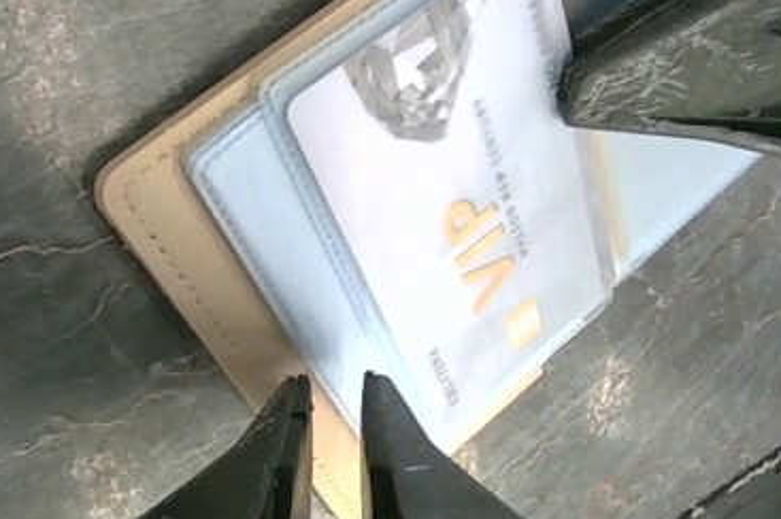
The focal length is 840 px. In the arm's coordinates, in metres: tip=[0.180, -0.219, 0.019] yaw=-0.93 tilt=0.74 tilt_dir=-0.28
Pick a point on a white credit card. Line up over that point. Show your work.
White credit card: pixel (439, 147)
Where the gripper would land: (297, 372)
Gap right in the picture: about 0.023 m
Gap up in the picture: about 0.043 m
Picture right, in the arm's axes = (cos(yaw), sin(yaw)) = (cos(-0.93), sin(-0.93)) = (0.598, -0.802)
Picture up, in the arm's axes = (-sin(yaw), cos(yaw)) = (0.802, 0.598)
Move = gap right * picture right + gap up * picture up = 0.023 * (0.598, -0.802) + 0.043 * (0.802, 0.598) = (0.048, 0.007) m
Goal = tip + move = (0.180, -0.219) + (0.048, 0.007) = (0.228, -0.212) m
Length of the move = sqrt(0.048^2 + 0.007^2) = 0.049 m
Lined up before moving (within 0.02 m)? 0.049 >= 0.02, so no
